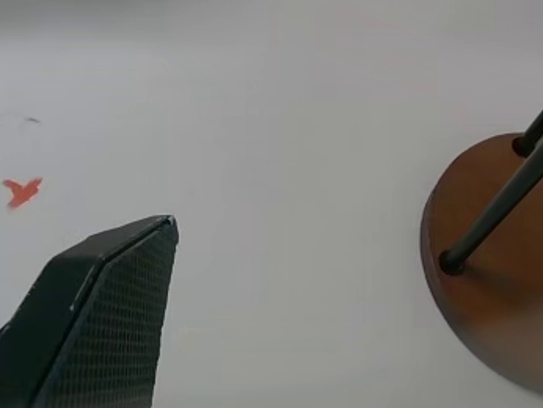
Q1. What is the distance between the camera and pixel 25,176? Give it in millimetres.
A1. 225 mm.

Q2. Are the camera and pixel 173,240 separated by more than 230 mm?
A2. No.

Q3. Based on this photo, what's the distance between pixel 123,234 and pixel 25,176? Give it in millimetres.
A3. 149 mm.

